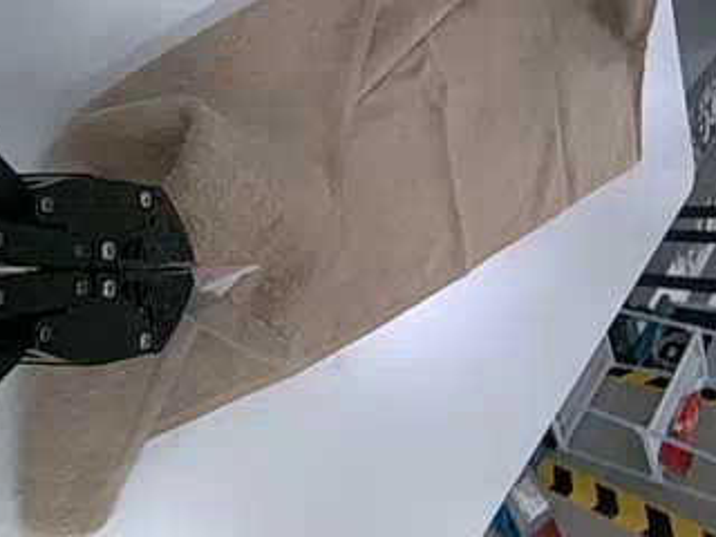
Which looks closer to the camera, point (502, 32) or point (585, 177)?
point (502, 32)

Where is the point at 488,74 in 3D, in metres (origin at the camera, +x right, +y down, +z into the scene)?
(0.120, -0.178, 0.444)

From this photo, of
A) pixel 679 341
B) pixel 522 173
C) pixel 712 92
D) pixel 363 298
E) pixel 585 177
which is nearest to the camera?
pixel 363 298

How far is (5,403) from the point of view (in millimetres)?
235

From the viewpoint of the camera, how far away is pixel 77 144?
0.791 ft

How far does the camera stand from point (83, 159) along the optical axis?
0.807 ft

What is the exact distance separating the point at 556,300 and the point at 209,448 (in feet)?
1.357

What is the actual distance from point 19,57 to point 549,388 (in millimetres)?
565

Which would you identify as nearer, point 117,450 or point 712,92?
point 117,450

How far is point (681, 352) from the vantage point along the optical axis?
2.386 meters

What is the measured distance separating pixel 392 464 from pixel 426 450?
0.041 meters

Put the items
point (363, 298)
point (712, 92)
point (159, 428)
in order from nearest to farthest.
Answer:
point (159, 428)
point (363, 298)
point (712, 92)

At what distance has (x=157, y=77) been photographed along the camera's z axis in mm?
263

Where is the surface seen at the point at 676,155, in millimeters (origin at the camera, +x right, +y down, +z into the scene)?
(497, -176, 751)

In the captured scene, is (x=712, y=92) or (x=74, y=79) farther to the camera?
(x=712, y=92)

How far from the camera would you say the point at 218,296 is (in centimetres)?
28.6

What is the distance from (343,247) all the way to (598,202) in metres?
0.398

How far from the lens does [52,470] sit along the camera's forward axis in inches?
9.67

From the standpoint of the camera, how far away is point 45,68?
0.759 feet

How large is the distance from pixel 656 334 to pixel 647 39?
233.3 centimetres

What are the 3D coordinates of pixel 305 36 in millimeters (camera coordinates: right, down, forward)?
(-34, -152, 316)

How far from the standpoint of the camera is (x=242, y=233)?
0.288 m

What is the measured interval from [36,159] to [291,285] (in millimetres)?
156
